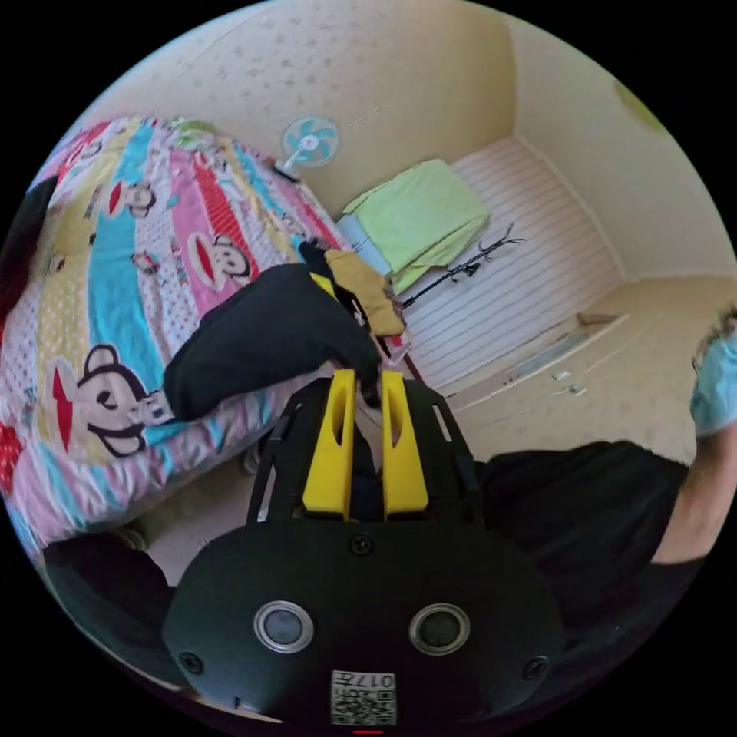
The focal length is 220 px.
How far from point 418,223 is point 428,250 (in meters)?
0.26

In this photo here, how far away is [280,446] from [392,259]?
77.31 inches

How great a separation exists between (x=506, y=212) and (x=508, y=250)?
1.338 feet

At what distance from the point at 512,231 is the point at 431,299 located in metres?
1.10

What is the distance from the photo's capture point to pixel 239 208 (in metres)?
0.50

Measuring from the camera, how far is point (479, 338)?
2.04m

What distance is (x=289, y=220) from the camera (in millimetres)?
717

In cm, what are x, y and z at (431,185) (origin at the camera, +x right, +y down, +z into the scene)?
(56.1, -176.0, 150.0)

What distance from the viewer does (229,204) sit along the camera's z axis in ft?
1.52

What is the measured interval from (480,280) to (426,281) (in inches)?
21.45

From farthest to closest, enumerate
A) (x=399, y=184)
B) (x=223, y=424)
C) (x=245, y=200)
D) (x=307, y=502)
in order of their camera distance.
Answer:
1. (x=399, y=184)
2. (x=245, y=200)
3. (x=223, y=424)
4. (x=307, y=502)

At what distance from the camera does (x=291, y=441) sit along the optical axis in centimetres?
7.9

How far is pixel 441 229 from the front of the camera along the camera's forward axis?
1580 mm

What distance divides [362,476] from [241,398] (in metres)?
0.27

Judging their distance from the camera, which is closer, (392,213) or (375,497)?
(375,497)

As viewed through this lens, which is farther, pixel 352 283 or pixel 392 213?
pixel 392 213

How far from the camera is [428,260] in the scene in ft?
5.83

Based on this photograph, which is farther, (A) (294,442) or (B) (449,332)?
(B) (449,332)

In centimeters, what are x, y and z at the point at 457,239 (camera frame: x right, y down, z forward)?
(78.0, -121.8, 162.1)

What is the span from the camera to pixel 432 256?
174.8 centimetres

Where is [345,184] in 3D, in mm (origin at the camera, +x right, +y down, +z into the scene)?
(-221, -1663, 1447)

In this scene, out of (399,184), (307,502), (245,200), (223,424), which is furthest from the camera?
(399,184)

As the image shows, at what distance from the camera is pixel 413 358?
2429 mm
